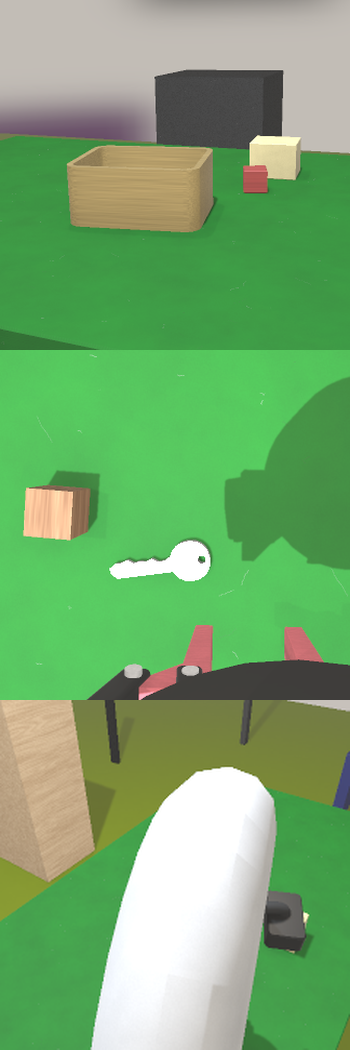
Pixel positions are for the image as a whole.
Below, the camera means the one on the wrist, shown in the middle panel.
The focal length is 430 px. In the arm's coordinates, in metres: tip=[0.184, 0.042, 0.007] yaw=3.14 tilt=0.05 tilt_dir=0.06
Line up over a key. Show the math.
Key: at (176, 564)
Where the gripper would land: (247, 589)
Gap right in the image ≈ -0.035 m
Gap up in the image ≈ 0.012 m
Image right, in the arm's axes = (cos(yaw), sin(yaw)) = (cos(3.14), sin(3.14)) = (-1.000, 0.002)
Image up, in the arm's axes = (-sin(yaw), cos(yaw)) = (-0.002, -1.000)
Move = gap right × image right + gap up × image up = -0.035 × (-1.000, 0.002) + 0.012 × (-0.002, -1.000) = (0.035, -0.012) m
Goal = tip + move = (0.184, 0.042) + (0.035, -0.012) = (0.219, 0.030) m
Length of the move = √(0.035² + (-0.012)²) = 0.037 m
Lined up before the move (within 0.02 m)? 0.037 ≥ 0.02, so no
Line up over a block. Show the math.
Block: at (56, 511)
Where the gripper would land: (247, 589)
Gap right in the image ≈ -0.086 m
Gap up in the image ≈ 0.039 m
Image right, in the arm's axes = (cos(yaw), sin(yaw)) = (cos(3.14), sin(3.14)) = (-1.000, 0.002)
Image up, in the arm's axes = (-sin(yaw), cos(yaw)) = (-0.002, -1.000)
Move = gap right × image right + gap up × image up = -0.086 × (-1.000, 0.002) + 0.039 × (-0.002, -1.000) = (0.086, -0.039) m
Goal = tip + move = (0.184, 0.042) + (0.086, -0.039) = (0.270, 0.003) m
Length of the move = √(0.086² + (-0.039)²) = 0.094 m
Lined up before the move (within 0.02 m)? 0.094 ≥ 0.02, so no
